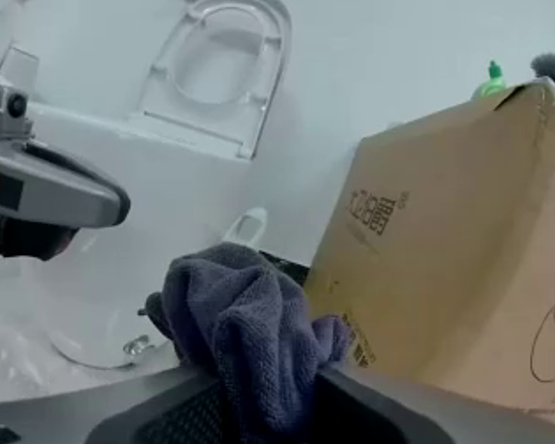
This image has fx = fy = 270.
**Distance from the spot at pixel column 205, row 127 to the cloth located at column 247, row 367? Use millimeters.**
706 mm

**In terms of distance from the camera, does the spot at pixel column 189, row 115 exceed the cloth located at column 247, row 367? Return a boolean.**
True

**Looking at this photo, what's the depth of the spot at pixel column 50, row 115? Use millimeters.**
227 mm

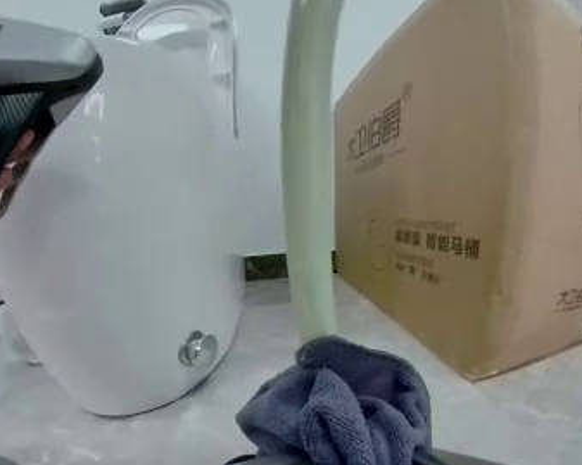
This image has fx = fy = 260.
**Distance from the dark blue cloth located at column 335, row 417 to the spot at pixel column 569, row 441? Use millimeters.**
317 mm

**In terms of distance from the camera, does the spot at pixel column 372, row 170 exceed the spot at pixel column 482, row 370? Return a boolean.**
True

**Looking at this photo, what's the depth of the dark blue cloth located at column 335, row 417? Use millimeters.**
72 mm

